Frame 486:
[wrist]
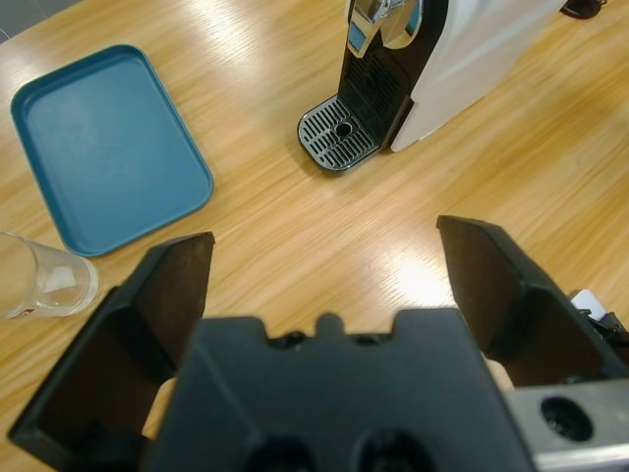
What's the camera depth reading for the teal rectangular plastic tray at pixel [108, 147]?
337 mm

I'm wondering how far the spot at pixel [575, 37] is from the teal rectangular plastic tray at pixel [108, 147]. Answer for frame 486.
687 mm

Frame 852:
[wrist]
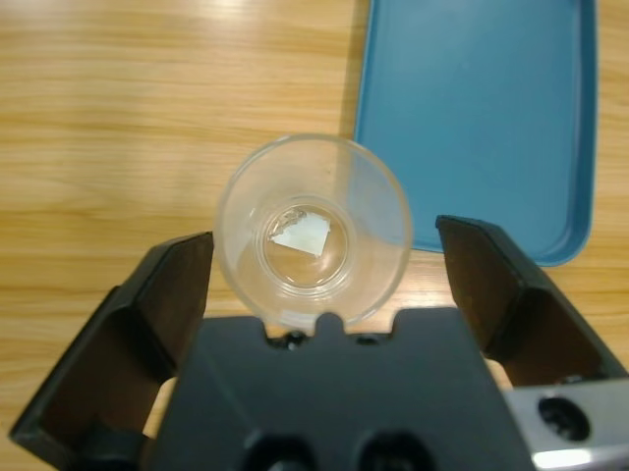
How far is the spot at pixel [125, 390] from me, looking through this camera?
70 mm

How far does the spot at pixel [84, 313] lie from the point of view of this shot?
172 mm

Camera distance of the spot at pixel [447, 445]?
39 mm

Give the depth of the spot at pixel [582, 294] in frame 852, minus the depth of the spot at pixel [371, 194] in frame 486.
-153 mm

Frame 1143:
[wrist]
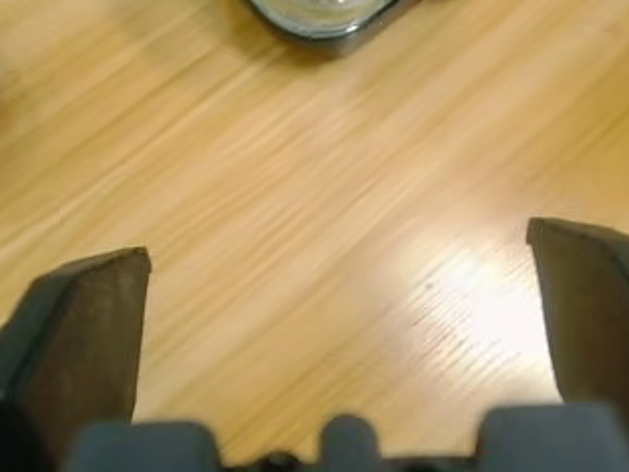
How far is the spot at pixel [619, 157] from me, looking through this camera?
295 mm

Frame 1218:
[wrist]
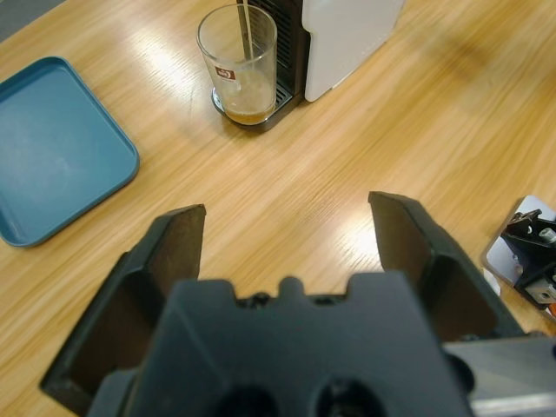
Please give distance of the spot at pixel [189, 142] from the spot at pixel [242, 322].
315 mm

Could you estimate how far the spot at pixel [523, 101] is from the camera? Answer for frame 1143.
297 mm

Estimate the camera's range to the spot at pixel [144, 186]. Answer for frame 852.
178 mm

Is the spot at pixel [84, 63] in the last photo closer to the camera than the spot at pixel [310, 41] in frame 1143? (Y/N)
N

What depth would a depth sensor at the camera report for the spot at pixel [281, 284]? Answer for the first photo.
329 mm

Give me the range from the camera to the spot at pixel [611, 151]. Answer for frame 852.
212 mm

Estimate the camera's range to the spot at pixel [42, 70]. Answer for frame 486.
348 mm

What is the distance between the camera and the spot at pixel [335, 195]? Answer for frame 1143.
274 mm

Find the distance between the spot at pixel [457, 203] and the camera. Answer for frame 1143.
280 mm

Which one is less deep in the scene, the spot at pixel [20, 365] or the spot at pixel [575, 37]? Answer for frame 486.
the spot at pixel [20, 365]

